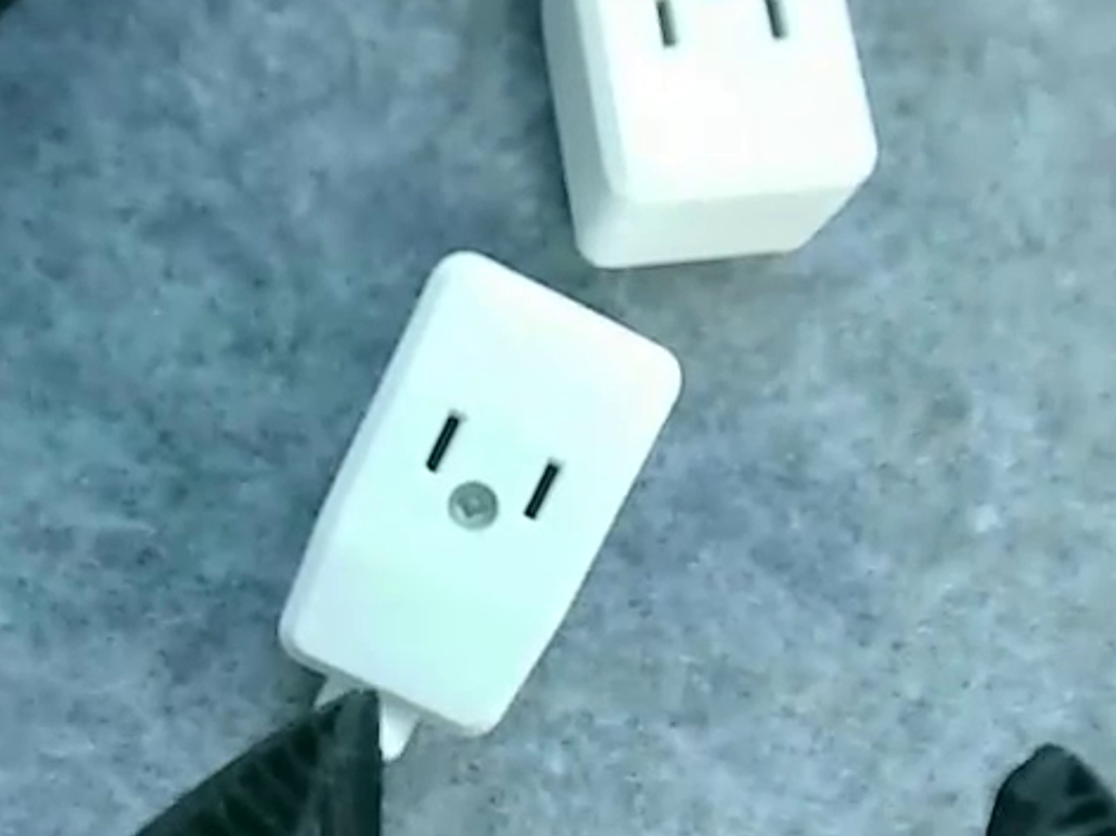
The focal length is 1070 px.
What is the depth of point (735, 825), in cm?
14.7
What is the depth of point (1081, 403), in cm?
15.2
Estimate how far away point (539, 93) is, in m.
0.145
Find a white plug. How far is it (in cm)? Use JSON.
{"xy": [709, 81], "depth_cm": 12.2}
